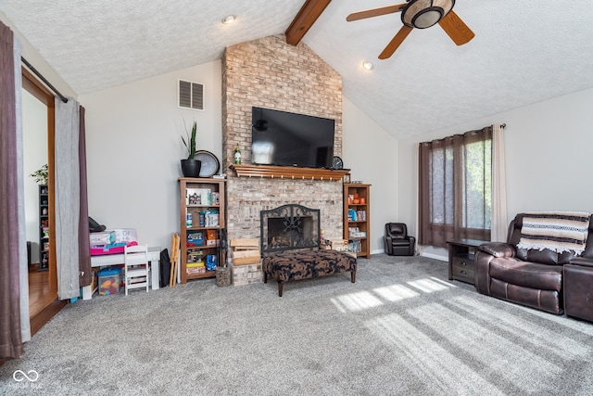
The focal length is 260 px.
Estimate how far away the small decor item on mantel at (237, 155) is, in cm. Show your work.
Opposite edges: (237, 143), (237, 164)
Real span ≈ 32.1 cm
Apparent span = 164 - 143 = 21 px
Depth = focal length · real span / apparent span = 260 · 32.1 / 21 = 397.4 cm
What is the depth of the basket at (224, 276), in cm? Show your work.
Opposite edges: (223, 266), (223, 287)
Real span ≈ 28.3 cm
Apparent span = 287 - 266 = 21 px
Depth = focal length · real span / apparent span = 260 · 28.3 / 21 = 350.4 cm
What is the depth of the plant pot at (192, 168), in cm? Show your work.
Opposite edges: (180, 166), (201, 166)
Real span ≈ 29.5 cm
Apparent span = 201 - 180 = 21 px
Depth = focal length · real span / apparent span = 260 · 29.5 / 21 = 365.2 cm
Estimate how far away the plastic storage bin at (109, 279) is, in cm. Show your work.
Opposite edges: (109, 267), (109, 295)
Real span ≈ 35.0 cm
Apparent span = 295 - 267 = 28 px
Depth = focal length · real span / apparent span = 260 · 35.0 / 28 = 325.0 cm
